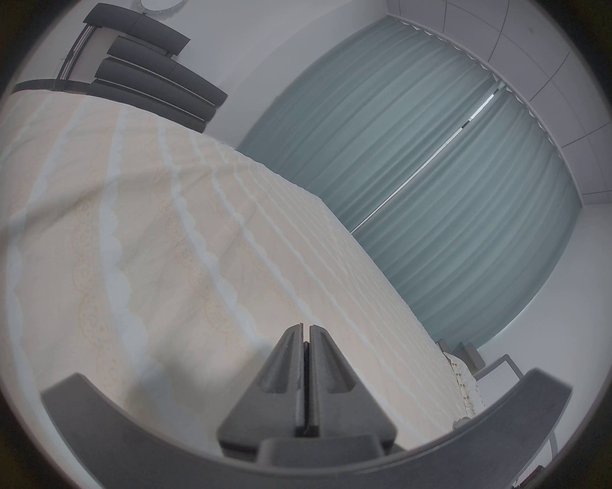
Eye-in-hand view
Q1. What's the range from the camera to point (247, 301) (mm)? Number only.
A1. 135

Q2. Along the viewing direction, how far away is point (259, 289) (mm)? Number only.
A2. 156

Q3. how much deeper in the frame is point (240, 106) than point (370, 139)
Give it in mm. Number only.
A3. 184

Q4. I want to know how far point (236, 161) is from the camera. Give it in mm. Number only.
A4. 370

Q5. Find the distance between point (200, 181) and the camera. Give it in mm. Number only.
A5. 196

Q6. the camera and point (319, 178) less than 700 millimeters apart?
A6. no

